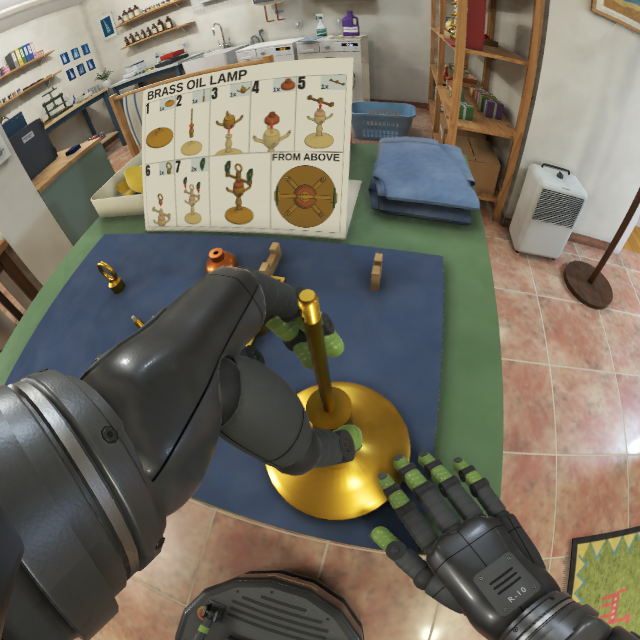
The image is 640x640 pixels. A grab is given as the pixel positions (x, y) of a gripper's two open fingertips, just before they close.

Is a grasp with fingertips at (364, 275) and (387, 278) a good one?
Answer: Yes

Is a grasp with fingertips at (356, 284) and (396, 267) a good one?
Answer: Yes

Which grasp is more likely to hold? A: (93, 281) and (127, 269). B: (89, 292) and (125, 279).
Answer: A

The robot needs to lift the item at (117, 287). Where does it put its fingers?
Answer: [[105, 286], [112, 265]]

